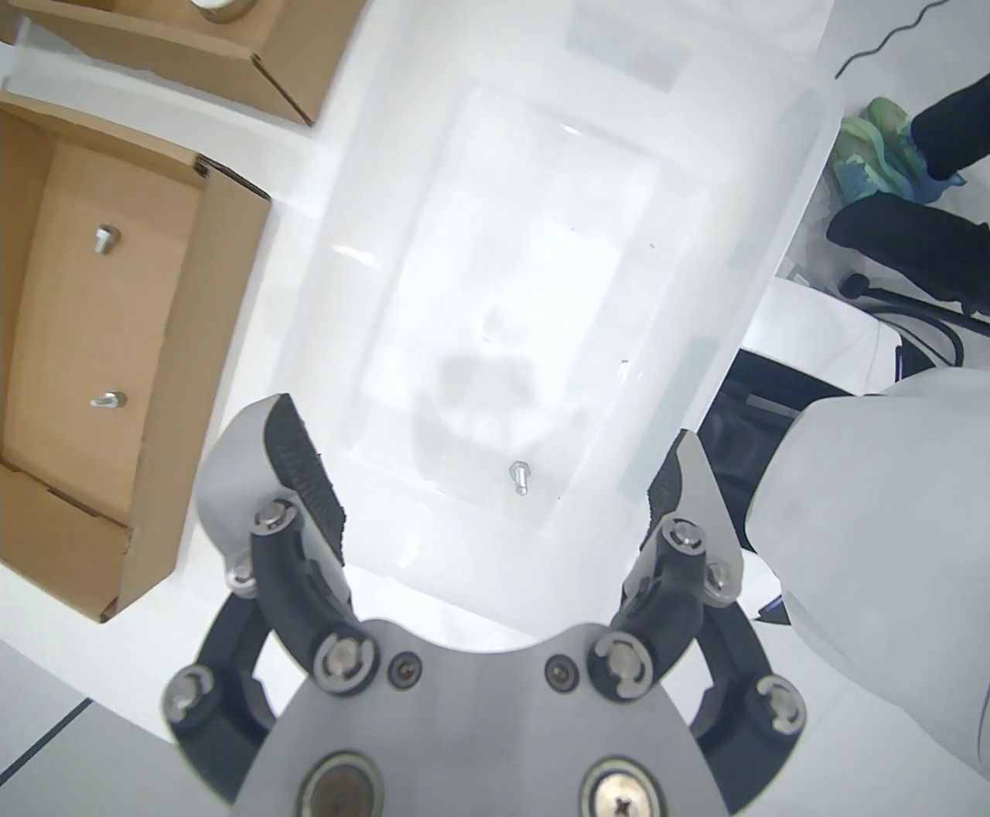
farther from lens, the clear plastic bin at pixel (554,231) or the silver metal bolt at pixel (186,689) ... the clear plastic bin
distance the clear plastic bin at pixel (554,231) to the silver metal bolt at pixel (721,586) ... 9.3 in
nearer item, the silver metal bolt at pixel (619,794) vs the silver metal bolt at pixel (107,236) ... the silver metal bolt at pixel (619,794)
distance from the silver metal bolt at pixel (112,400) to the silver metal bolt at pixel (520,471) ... 12.8 in
